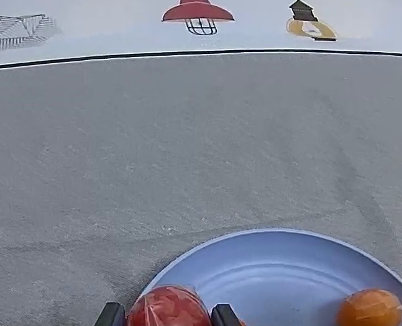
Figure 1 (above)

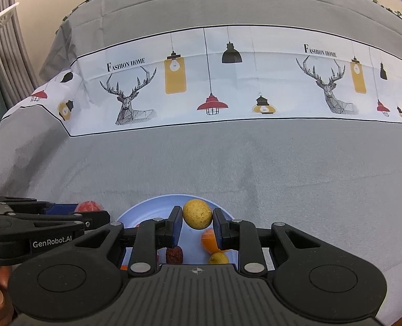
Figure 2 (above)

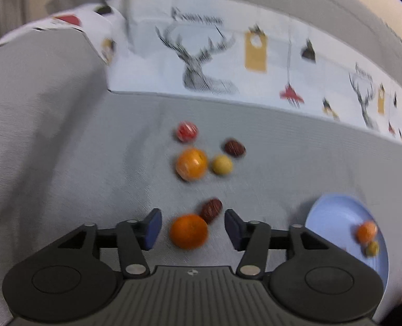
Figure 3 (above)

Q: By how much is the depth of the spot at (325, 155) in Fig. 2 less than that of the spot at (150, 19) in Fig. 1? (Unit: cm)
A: 13.7cm.
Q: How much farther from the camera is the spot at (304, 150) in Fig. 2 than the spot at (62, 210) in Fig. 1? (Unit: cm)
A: 5.8cm.
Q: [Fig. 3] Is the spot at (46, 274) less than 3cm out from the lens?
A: No.
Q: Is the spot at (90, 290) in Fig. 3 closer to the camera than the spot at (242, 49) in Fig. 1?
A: Yes.
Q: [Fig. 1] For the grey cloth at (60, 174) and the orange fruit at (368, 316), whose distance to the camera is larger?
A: The grey cloth.
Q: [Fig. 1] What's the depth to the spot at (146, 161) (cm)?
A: About 34.1cm.
